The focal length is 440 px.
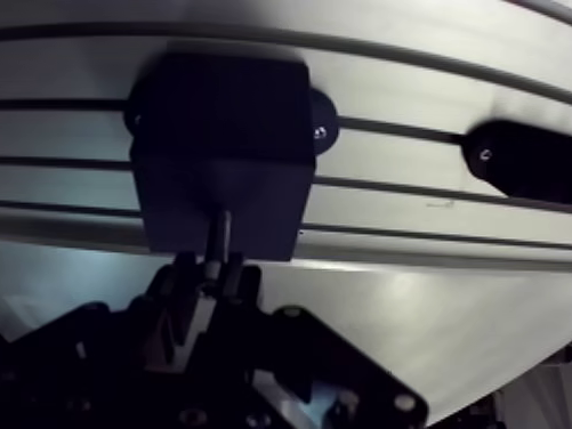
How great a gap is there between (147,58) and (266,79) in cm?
6.5

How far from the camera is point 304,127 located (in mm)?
182

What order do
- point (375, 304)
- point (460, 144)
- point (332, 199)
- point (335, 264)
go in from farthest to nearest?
point (375, 304) > point (335, 264) > point (332, 199) > point (460, 144)

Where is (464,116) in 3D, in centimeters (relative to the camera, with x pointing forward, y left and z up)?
(23.7, -10.4, 5.8)

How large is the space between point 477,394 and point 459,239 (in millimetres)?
500

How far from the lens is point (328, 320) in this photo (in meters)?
0.419

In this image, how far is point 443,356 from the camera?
20.18 inches

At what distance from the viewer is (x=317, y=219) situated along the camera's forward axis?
313 millimetres

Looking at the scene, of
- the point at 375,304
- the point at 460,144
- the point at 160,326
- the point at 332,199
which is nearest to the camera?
the point at 160,326

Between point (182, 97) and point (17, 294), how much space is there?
1.109 ft

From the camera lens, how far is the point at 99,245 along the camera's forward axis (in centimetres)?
31.9

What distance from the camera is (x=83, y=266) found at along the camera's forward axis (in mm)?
341

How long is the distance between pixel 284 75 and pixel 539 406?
8.772 feet

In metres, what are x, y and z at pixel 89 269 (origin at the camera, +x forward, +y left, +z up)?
(0.345, 0.168, -0.046)

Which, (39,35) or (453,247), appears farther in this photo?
(453,247)

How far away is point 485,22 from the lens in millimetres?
187

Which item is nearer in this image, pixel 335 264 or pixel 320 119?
pixel 320 119

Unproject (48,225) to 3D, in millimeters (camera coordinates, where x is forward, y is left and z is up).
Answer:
(314, 190, -8)

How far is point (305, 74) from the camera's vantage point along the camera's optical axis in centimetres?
20.4

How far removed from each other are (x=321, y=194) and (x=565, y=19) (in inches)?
7.51

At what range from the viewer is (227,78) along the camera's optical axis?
0.196 m

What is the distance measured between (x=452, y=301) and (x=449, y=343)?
11.4cm

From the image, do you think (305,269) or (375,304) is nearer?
(305,269)
